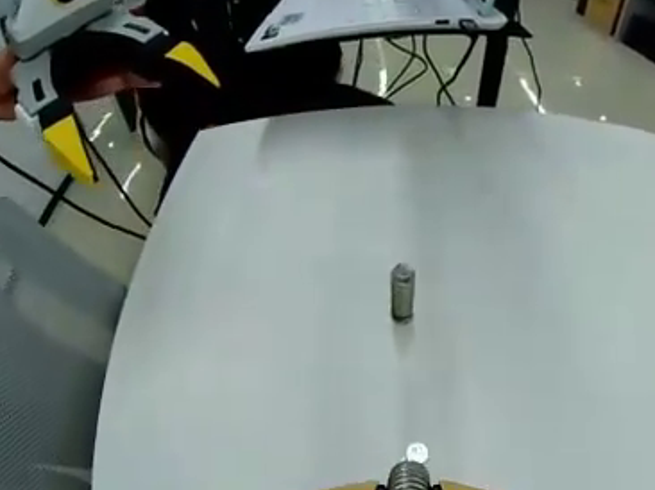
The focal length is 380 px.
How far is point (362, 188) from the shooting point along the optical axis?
0.377m

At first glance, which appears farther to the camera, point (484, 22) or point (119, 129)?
point (119, 129)

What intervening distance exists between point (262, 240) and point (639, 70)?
4272mm

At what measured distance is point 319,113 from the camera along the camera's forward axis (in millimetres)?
490

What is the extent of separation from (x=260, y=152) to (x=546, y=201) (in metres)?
0.325

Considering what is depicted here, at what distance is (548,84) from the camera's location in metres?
2.234

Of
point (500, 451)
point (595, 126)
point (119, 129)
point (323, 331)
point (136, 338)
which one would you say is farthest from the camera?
point (119, 129)

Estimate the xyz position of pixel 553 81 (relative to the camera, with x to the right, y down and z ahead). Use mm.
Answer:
(1561, -1313, 2270)

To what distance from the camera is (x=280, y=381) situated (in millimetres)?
256

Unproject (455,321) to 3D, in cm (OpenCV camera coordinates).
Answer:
(9.5, 5.6, 26.7)

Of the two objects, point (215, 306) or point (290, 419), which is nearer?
point (290, 419)

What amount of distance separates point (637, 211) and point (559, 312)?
0.197 m

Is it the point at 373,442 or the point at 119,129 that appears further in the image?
the point at 119,129

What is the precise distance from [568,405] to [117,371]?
0.365m

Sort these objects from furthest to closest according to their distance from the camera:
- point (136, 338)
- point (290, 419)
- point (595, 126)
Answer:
point (595, 126), point (136, 338), point (290, 419)

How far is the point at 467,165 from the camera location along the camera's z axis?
1.263 ft

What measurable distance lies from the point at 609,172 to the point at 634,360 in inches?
10.18

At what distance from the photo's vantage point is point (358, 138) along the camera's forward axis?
0.437 meters

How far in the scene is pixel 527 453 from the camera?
0.635 feet

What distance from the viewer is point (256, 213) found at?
0.374 meters

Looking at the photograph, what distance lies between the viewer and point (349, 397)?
24.1 centimetres

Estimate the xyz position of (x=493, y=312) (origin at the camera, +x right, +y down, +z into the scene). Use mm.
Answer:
(126, 49, 267)

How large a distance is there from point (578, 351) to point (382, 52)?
2836mm
